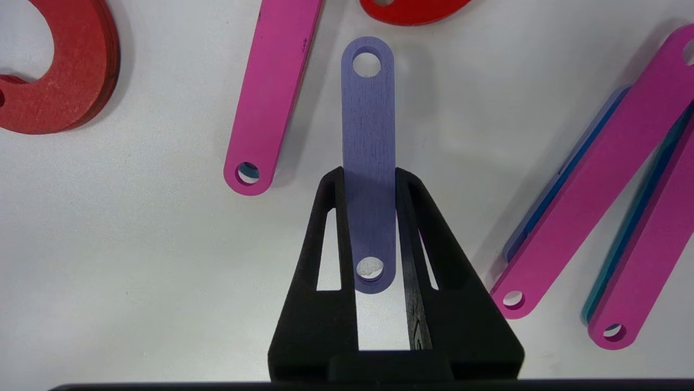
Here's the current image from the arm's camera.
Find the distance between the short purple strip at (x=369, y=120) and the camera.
11.7cm or so.
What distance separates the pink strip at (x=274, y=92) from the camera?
Roughly 13.2cm from the viewpoint.
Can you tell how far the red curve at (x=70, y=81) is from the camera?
I'd estimate 13.5cm.
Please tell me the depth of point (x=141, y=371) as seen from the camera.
I'd say 18.0cm.
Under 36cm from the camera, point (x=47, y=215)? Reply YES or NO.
YES
